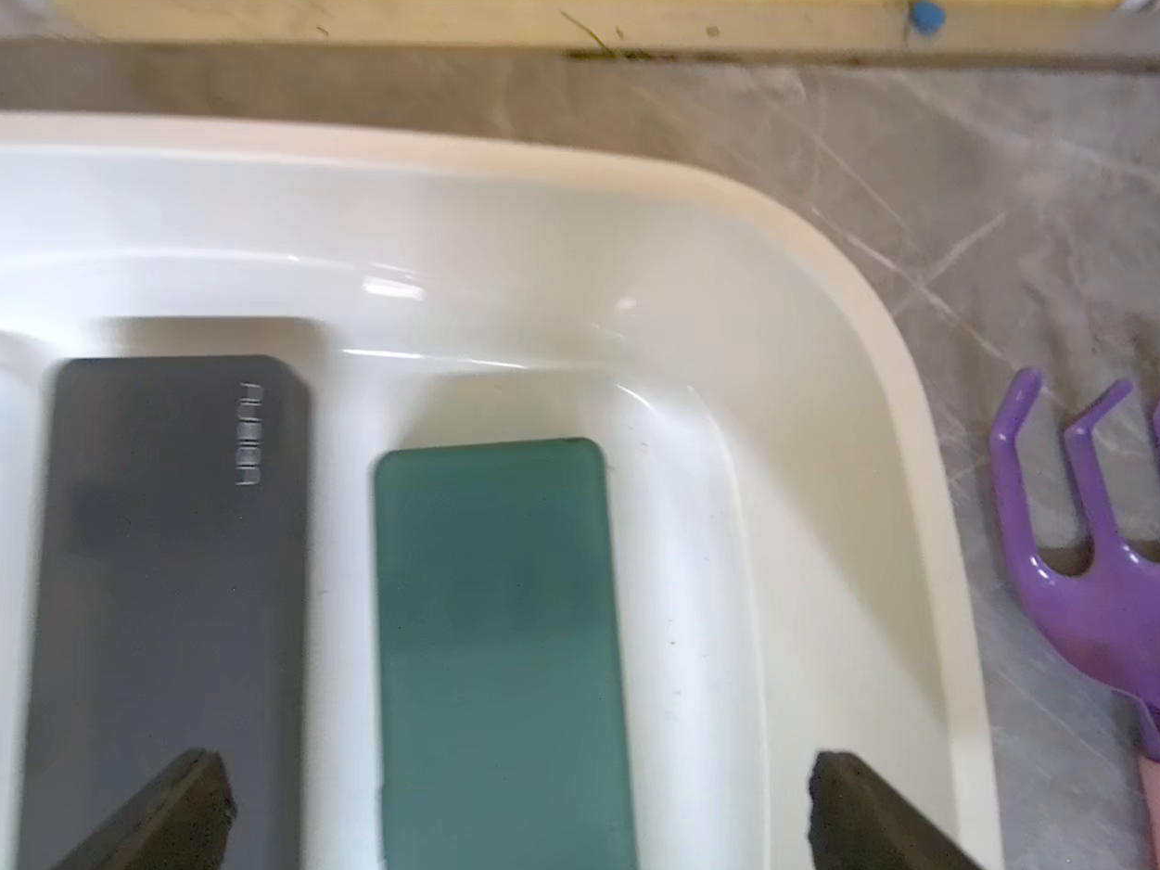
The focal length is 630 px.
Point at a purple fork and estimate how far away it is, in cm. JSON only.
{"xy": [1139, 620], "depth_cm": 20.1}
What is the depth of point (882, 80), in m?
0.23
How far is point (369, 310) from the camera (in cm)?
19.2
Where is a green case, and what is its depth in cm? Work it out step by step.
Location: (508, 813)
Edges: (381, 722), (623, 709)
Size in pixels = sqrt((623 - 381)^2 + (722 - 709)^2) = 242 px
Physical size: about 6.7 cm
Distance = focal length * physical size / size in pixels = 630 * 6.7 / 242 = 17.4 cm
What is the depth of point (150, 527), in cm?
17.9
